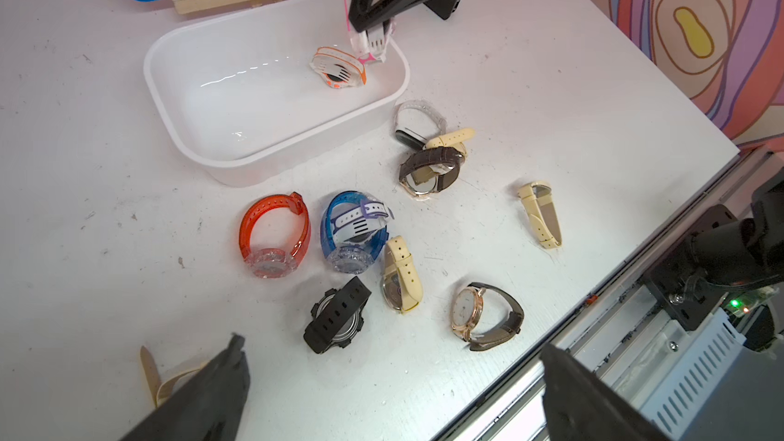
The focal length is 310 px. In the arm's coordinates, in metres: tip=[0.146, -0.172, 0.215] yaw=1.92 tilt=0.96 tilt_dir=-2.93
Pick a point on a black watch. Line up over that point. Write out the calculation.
Black watch: at (337, 321)
Going straight down, the gripper lands at: (345, 365)
Offset right in the picture ≈ -0.011 m
Offset up in the picture ≈ 0.028 m
Picture right, in the arm's axes = (cos(yaw), sin(yaw)) = (cos(1.92), sin(1.92)) = (-0.342, 0.940)
Picture up, in the arm's axes = (-sin(yaw), cos(yaw)) = (-0.940, -0.342)
Move = offset right × picture right + offset up × picture up = -0.011 × (-0.342, 0.940) + 0.028 × (-0.940, -0.342) = (-0.023, -0.020) m
Target = tip + move = (0.146, -0.172) + (-0.023, -0.020) = (0.123, -0.192) m
Length of the move = √((-0.023)² + (-0.020)²) = 0.030 m
Already lined up (within 0.02 m)? 0.030 ≥ 0.02, so no
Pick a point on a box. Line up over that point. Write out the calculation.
Box: at (155, 81)
Going straight down, the gripper lands at: (345, 365)
Offset right in the picture ≈ -0.195 m
Offset up in the picture ≈ 0.219 m
Picture right, in the arm's axes = (cos(yaw), sin(yaw)) = (cos(1.92), sin(1.92)) = (-0.342, 0.940)
Picture up, in the arm's axes = (-sin(yaw), cos(yaw)) = (-0.940, -0.342)
Move = offset right × picture right + offset up × picture up = -0.195 × (-0.342, 0.940) + 0.219 × (-0.940, -0.342) = (-0.139, -0.258) m
Target = tip + move = (0.146, -0.172) + (-0.139, -0.258) = (0.007, -0.430) m
Length of the move = √((-0.139)² + (-0.258)²) = 0.293 m
Already lined up (within 0.02 m)? 0.293 ≥ 0.02, so no
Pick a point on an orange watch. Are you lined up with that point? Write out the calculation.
Orange watch: at (339, 70)
Going straight down, the gripper lands at: (345, 365)
Offset right in the picture ≈ -0.029 m
Offset up in the picture ≈ 0.309 m
Picture right, in the arm's axes = (cos(yaw), sin(yaw)) = (cos(1.92), sin(1.92)) = (-0.342, 0.940)
Picture up, in the arm's axes = (-sin(yaw), cos(yaw)) = (-0.940, -0.342)
Move = offset right × picture right + offset up × picture up = -0.029 × (-0.342, 0.940) + 0.309 × (-0.940, -0.342) = (-0.281, -0.133) m
Target = tip + move = (0.146, -0.172) + (-0.281, -0.133) = (-0.135, -0.305) m
Length of the move = √((-0.281)² + (-0.133)²) = 0.311 m
Lined up (within 0.02 m)? 0.311 ≥ 0.02, so no
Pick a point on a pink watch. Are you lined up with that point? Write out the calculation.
Pink watch: at (367, 46)
Going straight down, the gripper lands at: (345, 365)
Offset right in the picture ≈ -0.006 m, ignoring height (the point only appears right of the landing spot because of the viewpoint)
Offset up in the picture ≈ 0.215 m
Picture right, in the arm's axes = (cos(yaw), sin(yaw)) = (cos(1.92), sin(1.92)) = (-0.342, 0.940)
Picture up, in the arm's axes = (-sin(yaw), cos(yaw)) = (-0.940, -0.342)
Move = offset right × picture right + offset up × picture up = -0.006 × (-0.342, 0.940) + 0.215 × (-0.940, -0.342) = (-0.200, -0.079) m
Target = tip + move = (0.146, -0.172) + (-0.200, -0.079) = (-0.054, -0.251) m
Length of the move = √((-0.200)² + (-0.079)²) = 0.215 m
Lined up (within 0.02 m)? 0.215 ≥ 0.02, so no
